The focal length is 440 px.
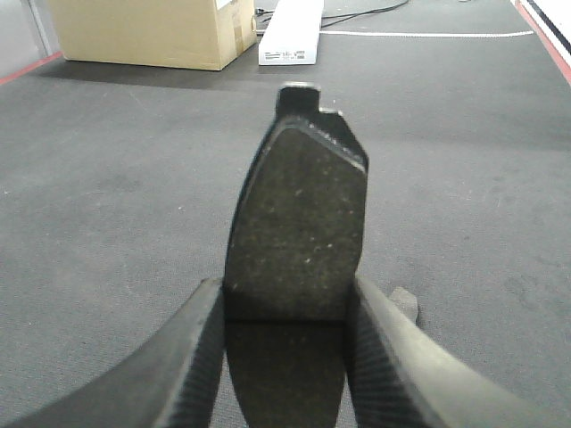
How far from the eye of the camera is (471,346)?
409 mm

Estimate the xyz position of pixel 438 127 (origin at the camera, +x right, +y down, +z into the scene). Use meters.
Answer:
(0.269, -0.127, 0.774)

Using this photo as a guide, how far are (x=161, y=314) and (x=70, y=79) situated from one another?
831 mm

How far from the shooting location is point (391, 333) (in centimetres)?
9.2

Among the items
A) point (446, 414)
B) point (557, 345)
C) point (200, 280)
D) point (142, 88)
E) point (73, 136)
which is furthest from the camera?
point (142, 88)

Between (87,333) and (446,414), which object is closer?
(446,414)

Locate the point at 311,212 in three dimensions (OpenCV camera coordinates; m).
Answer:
(0.007, 0.003, 0.110)

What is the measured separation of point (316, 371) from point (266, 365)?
1.4 cm

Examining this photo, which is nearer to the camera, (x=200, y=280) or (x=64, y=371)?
(x=64, y=371)

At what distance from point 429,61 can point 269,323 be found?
1.060 m

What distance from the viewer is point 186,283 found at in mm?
493

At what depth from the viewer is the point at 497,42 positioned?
1.135 m

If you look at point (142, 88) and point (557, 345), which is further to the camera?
point (142, 88)

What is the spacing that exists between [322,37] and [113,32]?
1.819 ft

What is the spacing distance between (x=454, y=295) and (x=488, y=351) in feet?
0.224

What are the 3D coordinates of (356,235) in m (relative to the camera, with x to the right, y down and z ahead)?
(0.018, 0.009, 0.112)

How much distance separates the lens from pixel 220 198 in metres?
0.626

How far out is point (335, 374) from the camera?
12.0 cm

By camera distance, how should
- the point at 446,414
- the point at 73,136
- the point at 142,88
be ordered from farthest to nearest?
the point at 142,88 → the point at 73,136 → the point at 446,414

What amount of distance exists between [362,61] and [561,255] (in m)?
0.708

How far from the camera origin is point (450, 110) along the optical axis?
82.8 cm

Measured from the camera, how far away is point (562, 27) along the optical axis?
113.0 centimetres

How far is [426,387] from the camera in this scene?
0.237ft
